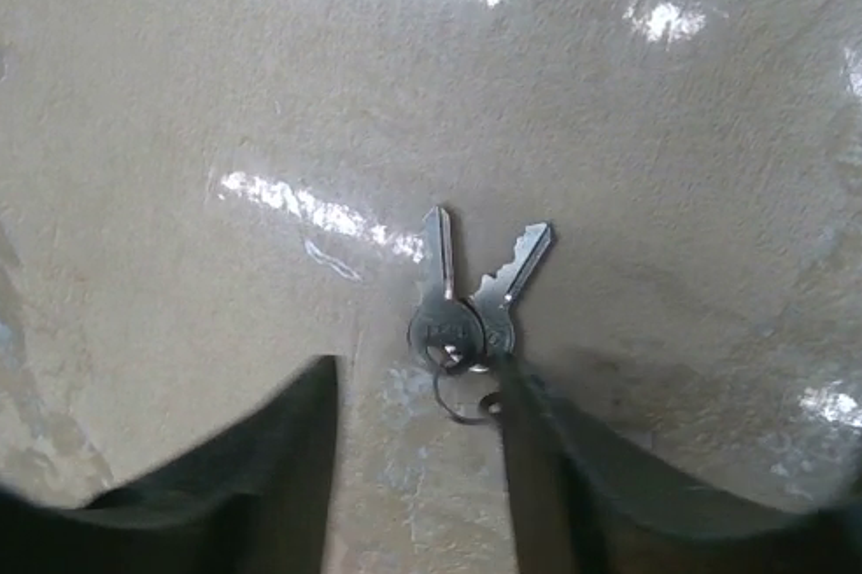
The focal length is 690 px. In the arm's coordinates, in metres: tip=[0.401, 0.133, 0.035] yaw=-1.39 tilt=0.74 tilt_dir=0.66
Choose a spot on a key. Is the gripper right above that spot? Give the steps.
Key: at (500, 289)
Where the gripper would land: (453, 342)
Offset right in the image ≈ 0.012 m
Offset up in the image ≈ 0.014 m
Image right, in the arm's axes = (cos(yaw), sin(yaw)) = (cos(-1.39), sin(-1.39)) = (0.180, -0.984)
Image up, in the arm's axes = (-sin(yaw), cos(yaw)) = (0.984, 0.180)
Move = offset right * image right + offset up * image up = 0.012 * (0.180, -0.984) + 0.014 * (0.984, 0.180) = (0.016, -0.009) m
New position = tip + move = (0.401, 0.133) + (0.016, -0.009) = (0.417, 0.124) m
Length of the move = sqrt(0.016^2 + (-0.009)^2) = 0.018 m
Lined up (within 0.02 m)? 0.018 < 0.02, so yes
